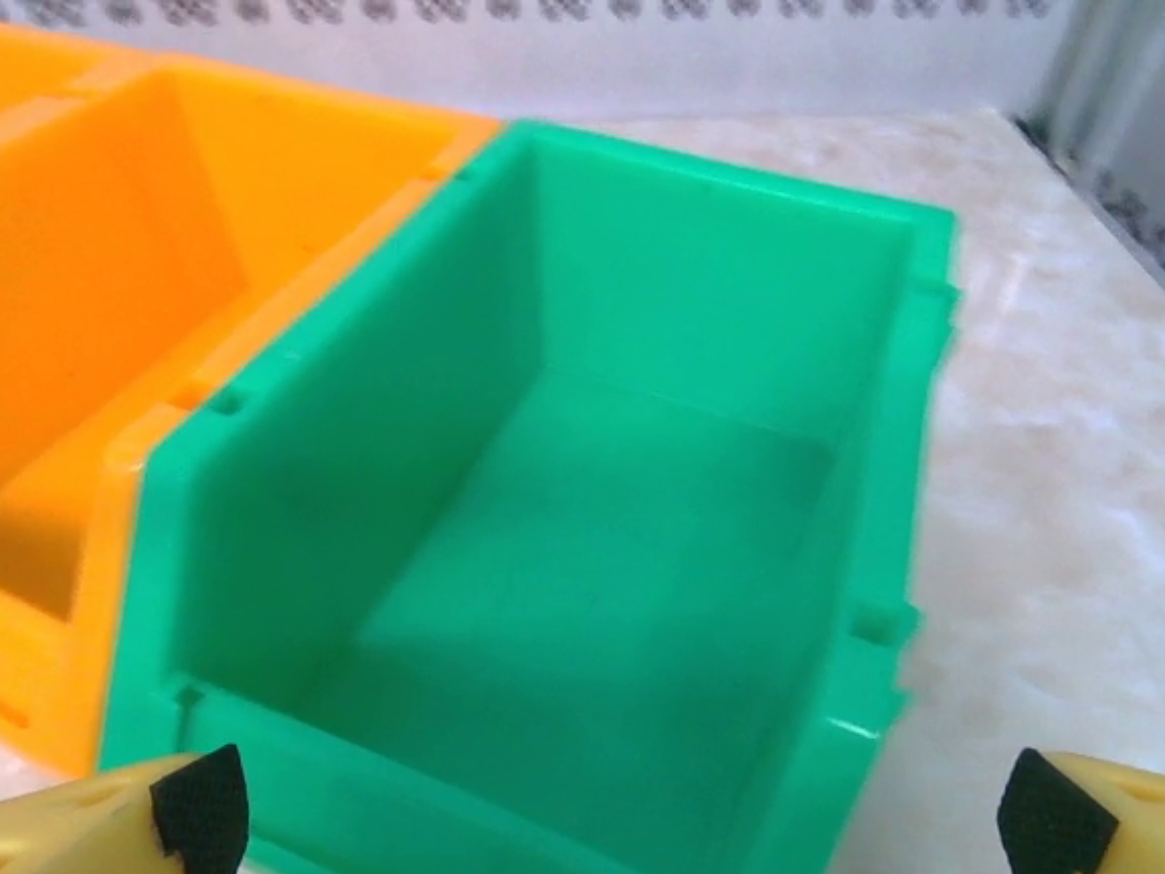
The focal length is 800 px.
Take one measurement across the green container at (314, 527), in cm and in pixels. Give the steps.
True size ≈ 12.4 cm
Edge pixels: (147, 476), (912, 623)
Size in the image = √((912 − 147)² + (623 − 476)²) = 779 px
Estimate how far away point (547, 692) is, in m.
0.190
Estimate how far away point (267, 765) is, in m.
0.137
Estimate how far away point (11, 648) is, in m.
0.151
